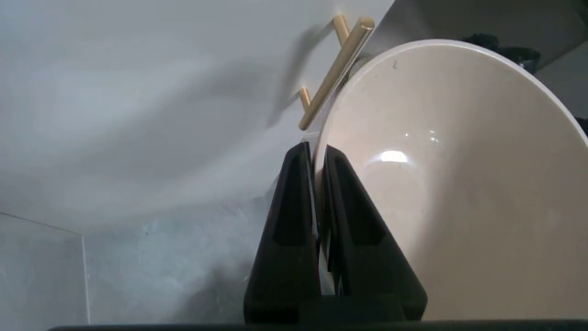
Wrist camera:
Depth to the spot at pixel (414, 137), please. Use a full sentence. -> The distance from the camera to the spot at pixel (414, 137) comes out to 17.7 centimeters.
I need to know if the spot at pixel (456, 115) is closer than 30 centimeters to the camera. -> yes
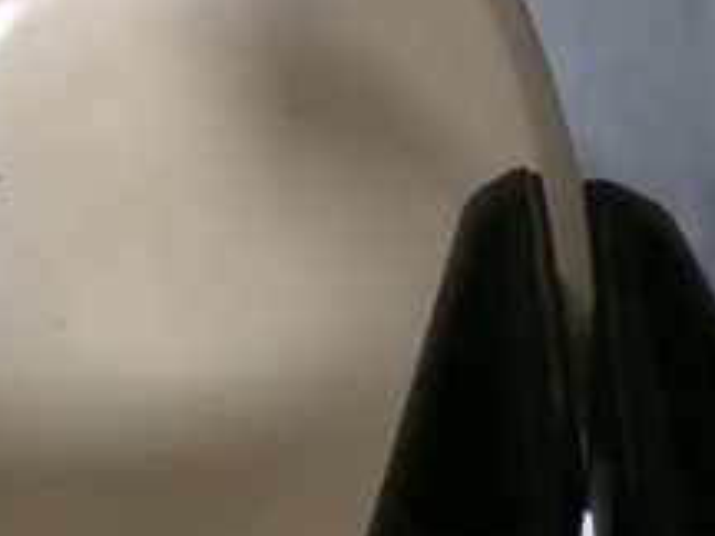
Depth to the spot at pixel (448, 157), please. Use a full sentence. -> The distance from the camera to the spot at pixel (448, 157) comes out to 13.6 centimeters.
I need to know if the spot at pixel (38, 342) is closer than 7.8 centimeters to the camera. -> no
